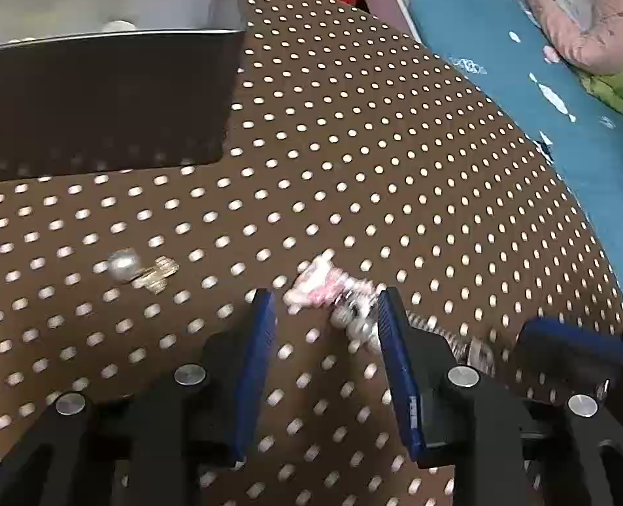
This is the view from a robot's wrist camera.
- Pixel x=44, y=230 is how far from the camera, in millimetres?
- 133 millimetres
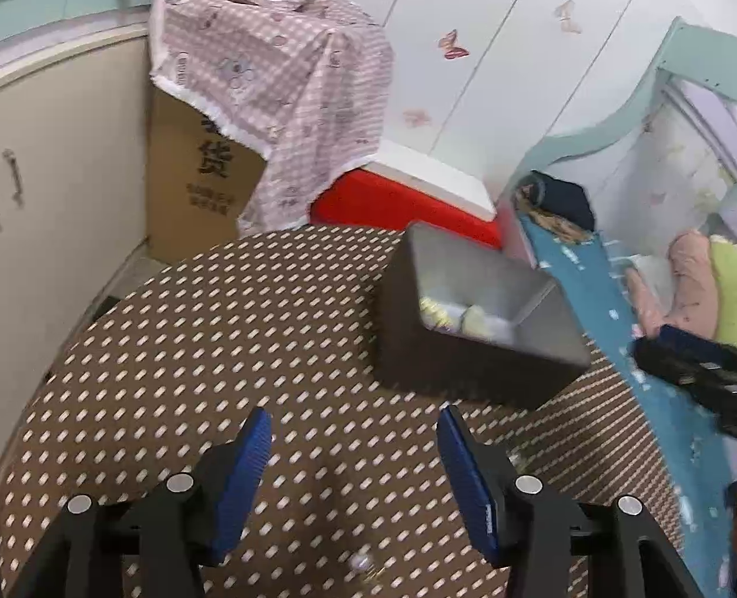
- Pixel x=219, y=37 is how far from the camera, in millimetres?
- 597 millimetres
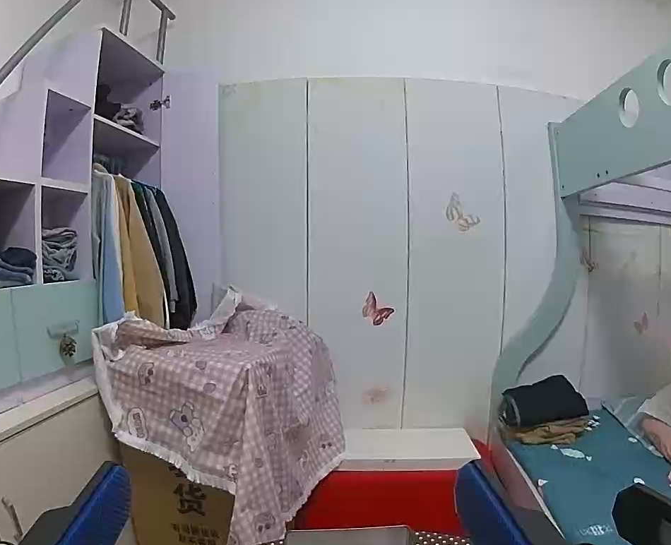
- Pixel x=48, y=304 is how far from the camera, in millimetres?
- 984 millimetres
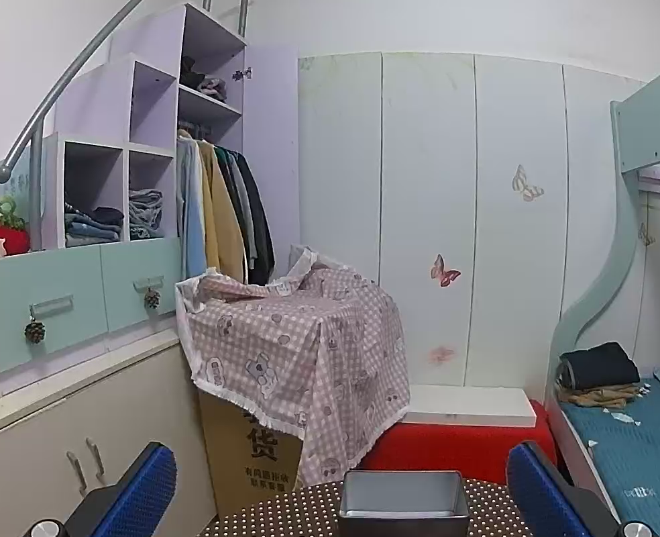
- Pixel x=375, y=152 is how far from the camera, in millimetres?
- 1737 millimetres
